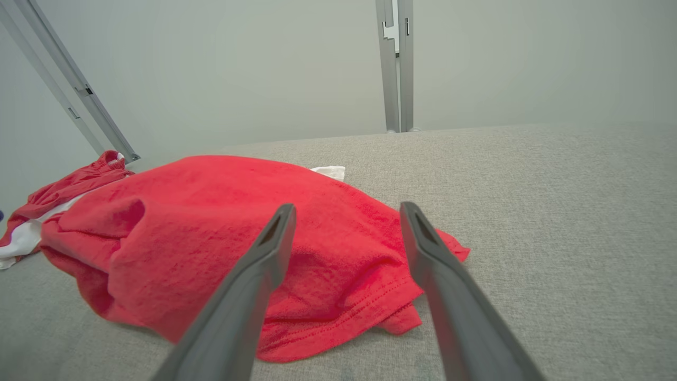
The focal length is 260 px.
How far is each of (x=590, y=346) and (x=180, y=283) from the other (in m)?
0.250

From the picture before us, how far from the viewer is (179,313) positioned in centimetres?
15.9

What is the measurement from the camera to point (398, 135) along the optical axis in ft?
1.409

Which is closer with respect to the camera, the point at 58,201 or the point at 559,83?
the point at 58,201

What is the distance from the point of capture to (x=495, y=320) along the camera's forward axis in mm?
61

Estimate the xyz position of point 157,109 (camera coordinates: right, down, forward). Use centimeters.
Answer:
(-59.5, -26.3, 84.6)

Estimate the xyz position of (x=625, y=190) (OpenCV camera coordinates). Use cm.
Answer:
(27.6, 0.1, 23.9)

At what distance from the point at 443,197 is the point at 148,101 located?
0.966 m

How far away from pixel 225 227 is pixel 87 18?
0.987 m

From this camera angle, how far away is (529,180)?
27.1cm

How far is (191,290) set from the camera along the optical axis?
0.511ft

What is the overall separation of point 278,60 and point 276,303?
65.9 cm

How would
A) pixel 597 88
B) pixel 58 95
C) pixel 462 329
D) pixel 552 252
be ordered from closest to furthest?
pixel 462 329 < pixel 552 252 < pixel 597 88 < pixel 58 95

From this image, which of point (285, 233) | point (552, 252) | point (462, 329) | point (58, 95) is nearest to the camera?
point (462, 329)

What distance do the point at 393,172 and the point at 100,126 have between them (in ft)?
3.407

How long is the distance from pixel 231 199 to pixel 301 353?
117 millimetres

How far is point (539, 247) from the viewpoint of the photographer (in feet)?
0.673

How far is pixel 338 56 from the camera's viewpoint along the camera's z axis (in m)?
0.641

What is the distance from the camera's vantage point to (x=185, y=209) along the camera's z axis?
169mm

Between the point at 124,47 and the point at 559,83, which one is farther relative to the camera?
the point at 124,47

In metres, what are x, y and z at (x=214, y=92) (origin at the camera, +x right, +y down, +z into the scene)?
(-0.368, -0.287, 0.769)

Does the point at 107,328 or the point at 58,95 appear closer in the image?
the point at 107,328

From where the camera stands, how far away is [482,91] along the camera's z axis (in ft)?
2.041
